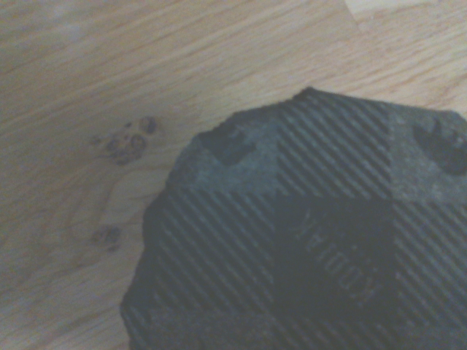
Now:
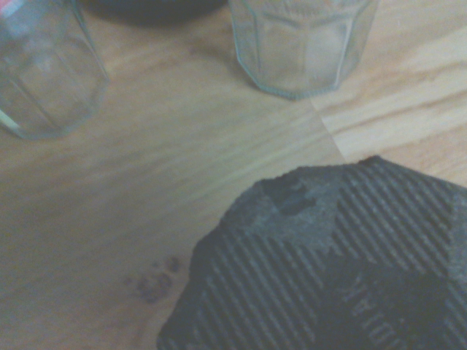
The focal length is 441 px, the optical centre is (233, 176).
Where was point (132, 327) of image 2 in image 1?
[99, 190]
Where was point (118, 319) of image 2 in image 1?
[83, 181]
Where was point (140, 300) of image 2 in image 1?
[109, 161]
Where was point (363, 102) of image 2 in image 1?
out of view
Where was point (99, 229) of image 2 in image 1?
[63, 82]
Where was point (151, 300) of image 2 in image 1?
[122, 162]
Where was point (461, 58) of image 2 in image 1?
out of view
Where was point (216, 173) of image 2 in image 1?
[203, 28]
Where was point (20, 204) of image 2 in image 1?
out of view
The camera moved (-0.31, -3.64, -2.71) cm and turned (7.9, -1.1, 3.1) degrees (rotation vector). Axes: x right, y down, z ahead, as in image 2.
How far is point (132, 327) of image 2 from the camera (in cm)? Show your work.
In image 1: (99, 190)
Lens distortion: small
Without the rotation = (99, 190) rotated by (-7.9, 1.1, -3.1) degrees = (109, 258)
Shift in y = 258 - 327 = -69 px
Pixels from centre = 258 - 176 = 82 px
Depth = (focal length * move down - pixels from centre * move ahead) / shift = (441 * (-3.64) - 82 * (-2.71)) / (-69) = (-1605.24 - (-222.22)) / (-69) = -1383.02 / (-69) = 20.0 cm
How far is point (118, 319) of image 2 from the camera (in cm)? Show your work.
In image 1: (83, 181)
Lens distortion: small
Without the rotation = (83, 181) rotated by (-7.9, 1.1, -3.1) degrees = (93, 250)
Shift in y = 250 - 319 = -69 px
Pixels from centre = 250 - 176 = 74 px
Depth = (focal length * move down - pixels from centre * move ahead) / shift = (441 * (-3.64) - 74 * (-2.71)) / (-69) = (-1605.24 - (-200.54)) / (-69) = -1404.7 / (-69) = 20.4 cm
